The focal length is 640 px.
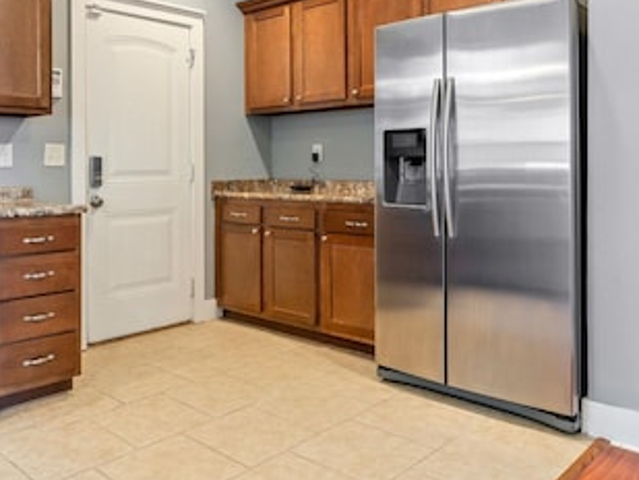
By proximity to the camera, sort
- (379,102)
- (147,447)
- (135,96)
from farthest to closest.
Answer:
(135,96) > (379,102) > (147,447)

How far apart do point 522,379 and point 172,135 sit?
8.57 ft

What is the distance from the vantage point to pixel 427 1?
378 centimetres

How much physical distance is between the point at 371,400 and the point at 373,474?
2.44 feet

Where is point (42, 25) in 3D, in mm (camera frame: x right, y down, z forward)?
(-1430, -1104, 3058)

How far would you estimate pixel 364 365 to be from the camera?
3.73 m

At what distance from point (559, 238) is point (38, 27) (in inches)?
104

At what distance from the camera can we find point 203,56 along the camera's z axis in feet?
14.5

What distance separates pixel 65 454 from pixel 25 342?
0.63 m

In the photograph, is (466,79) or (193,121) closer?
(466,79)

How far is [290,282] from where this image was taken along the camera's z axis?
417 cm

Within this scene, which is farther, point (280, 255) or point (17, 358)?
point (280, 255)

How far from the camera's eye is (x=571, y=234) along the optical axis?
278 centimetres

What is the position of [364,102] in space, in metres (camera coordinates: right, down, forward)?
(0.28, -0.90, 4.19)

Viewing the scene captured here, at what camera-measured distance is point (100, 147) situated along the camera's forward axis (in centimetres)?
381

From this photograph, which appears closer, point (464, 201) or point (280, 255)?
point (464, 201)

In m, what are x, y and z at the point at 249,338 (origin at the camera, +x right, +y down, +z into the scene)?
(-0.47, 0.62, 4.19)

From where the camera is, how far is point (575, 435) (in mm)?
2898

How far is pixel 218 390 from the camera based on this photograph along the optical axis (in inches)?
127

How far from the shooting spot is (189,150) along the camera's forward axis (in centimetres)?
438

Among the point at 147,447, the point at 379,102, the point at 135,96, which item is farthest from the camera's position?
the point at 135,96

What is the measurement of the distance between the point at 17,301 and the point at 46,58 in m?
1.25

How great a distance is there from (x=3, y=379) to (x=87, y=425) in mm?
450
